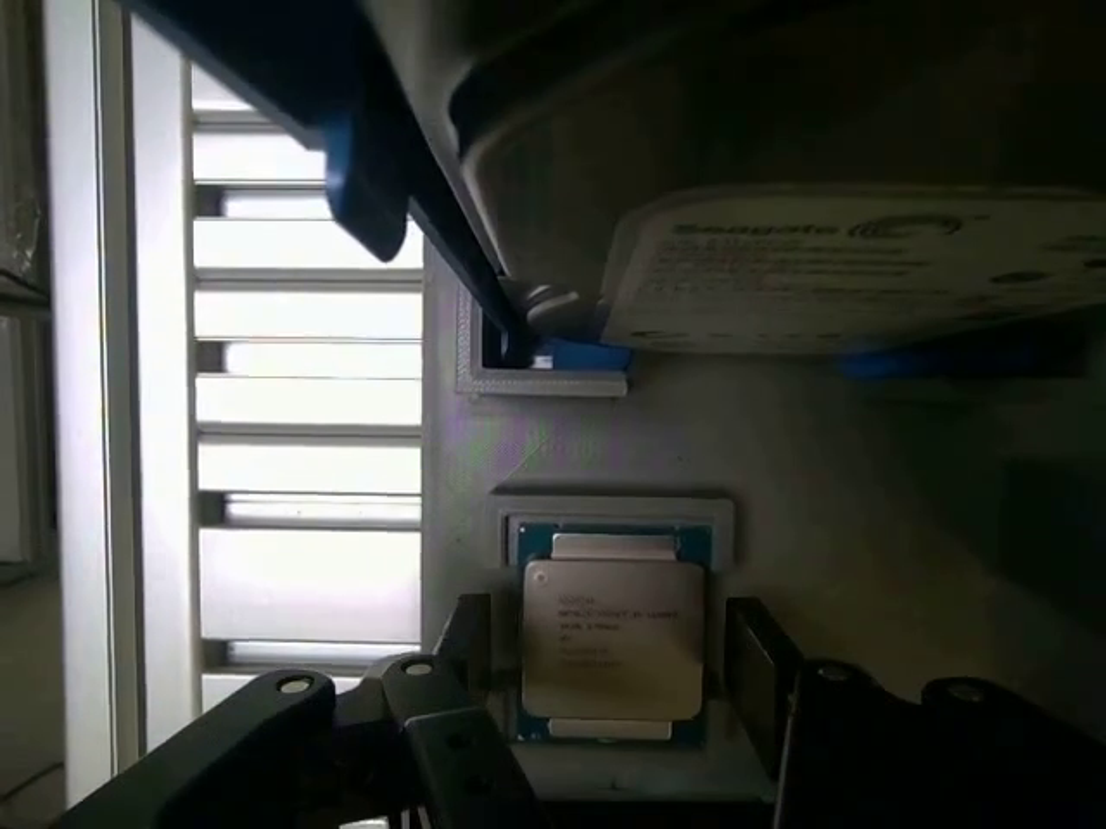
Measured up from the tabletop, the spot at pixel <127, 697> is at 0.0 centimeters.
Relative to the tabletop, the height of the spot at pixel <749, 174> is 12.7 centimeters.
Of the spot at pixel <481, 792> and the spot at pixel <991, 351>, the spot at pixel <481, 792> is higher.
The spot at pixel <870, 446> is 0.0 centimeters above the tabletop.
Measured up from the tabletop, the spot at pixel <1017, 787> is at 9.0 centimeters.
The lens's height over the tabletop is 17.1 centimeters.
